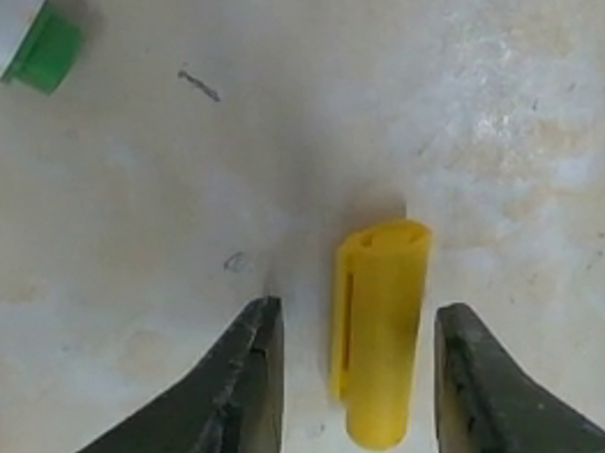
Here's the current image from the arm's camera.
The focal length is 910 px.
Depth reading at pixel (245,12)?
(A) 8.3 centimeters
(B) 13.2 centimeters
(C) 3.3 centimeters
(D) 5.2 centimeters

(B) 13.2 centimeters

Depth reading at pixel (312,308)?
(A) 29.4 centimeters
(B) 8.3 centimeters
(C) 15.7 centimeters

(C) 15.7 centimeters

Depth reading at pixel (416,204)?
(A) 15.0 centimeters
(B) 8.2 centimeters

(A) 15.0 centimeters

